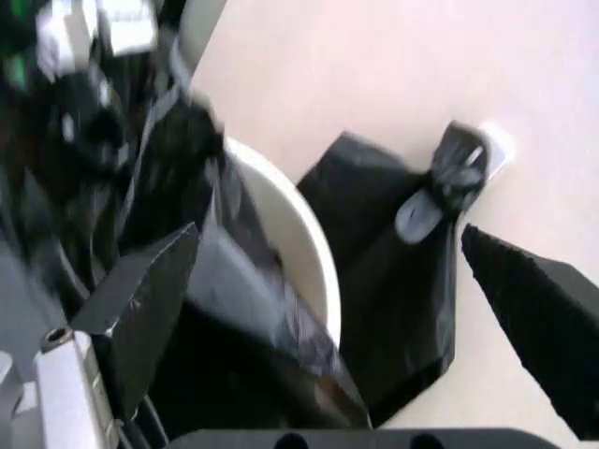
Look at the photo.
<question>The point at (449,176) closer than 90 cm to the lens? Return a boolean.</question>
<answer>true</answer>
